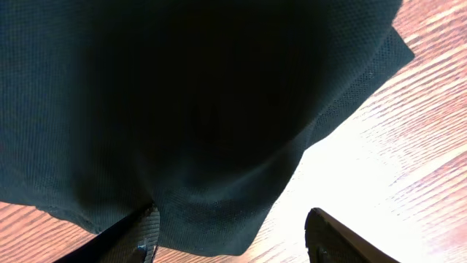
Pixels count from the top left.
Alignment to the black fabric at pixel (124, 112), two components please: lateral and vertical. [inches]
Depth aside, aligning with the black fabric at pixel (124, 112) needs a move of 1.8in to the left and 1.4in up.
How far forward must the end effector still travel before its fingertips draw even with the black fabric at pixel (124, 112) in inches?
The approach-axis offset between the TCP and the black fabric at pixel (124, 112) is 0.8in.
